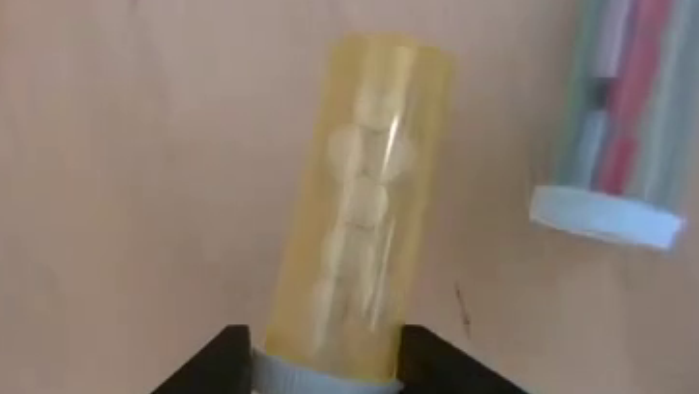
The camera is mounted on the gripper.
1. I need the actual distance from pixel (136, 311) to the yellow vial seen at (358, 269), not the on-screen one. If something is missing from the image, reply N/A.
89 mm
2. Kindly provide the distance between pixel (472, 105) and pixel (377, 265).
66 mm
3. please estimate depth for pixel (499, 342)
153 mm
